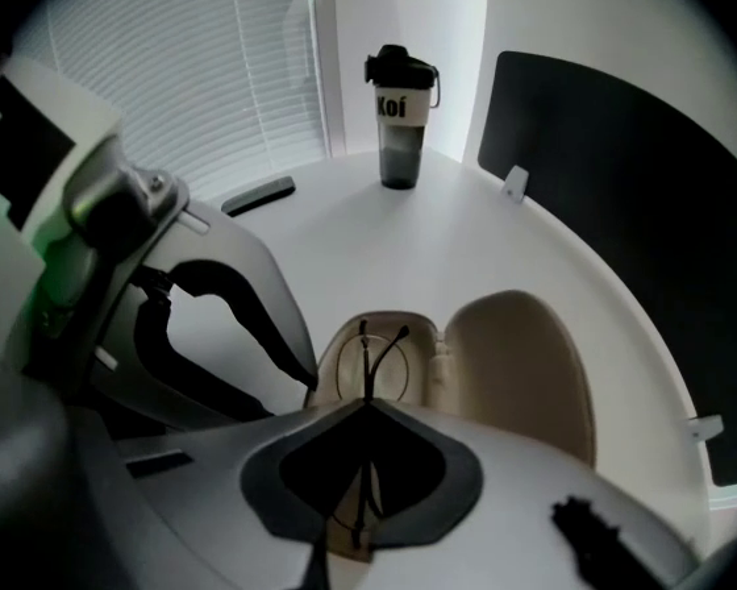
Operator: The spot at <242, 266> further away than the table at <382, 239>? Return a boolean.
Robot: false
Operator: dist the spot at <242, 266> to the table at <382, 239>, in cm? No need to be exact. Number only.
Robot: 19
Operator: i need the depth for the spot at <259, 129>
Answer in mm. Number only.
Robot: 365
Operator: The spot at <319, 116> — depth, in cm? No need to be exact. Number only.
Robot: 40
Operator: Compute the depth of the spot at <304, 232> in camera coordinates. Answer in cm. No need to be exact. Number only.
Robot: 27
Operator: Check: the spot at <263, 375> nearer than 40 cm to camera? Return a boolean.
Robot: true
